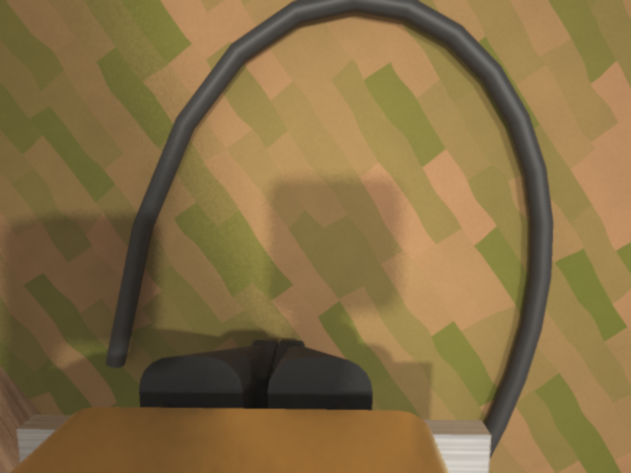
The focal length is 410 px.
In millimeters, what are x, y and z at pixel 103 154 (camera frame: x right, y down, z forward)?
(-64, -25, 125)

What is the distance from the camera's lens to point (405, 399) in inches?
5.33

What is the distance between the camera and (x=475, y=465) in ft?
0.262

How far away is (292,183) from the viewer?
125mm

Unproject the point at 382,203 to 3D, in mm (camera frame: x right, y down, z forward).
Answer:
(20, -10, 126)

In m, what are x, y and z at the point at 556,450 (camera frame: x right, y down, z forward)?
(0.080, 0.071, 0.137)

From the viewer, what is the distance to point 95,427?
0.069m

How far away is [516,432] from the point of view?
0.136m

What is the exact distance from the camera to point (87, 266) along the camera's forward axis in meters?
0.131

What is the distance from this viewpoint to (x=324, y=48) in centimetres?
11.9

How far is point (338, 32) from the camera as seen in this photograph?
4.65 inches

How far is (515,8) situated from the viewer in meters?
0.116
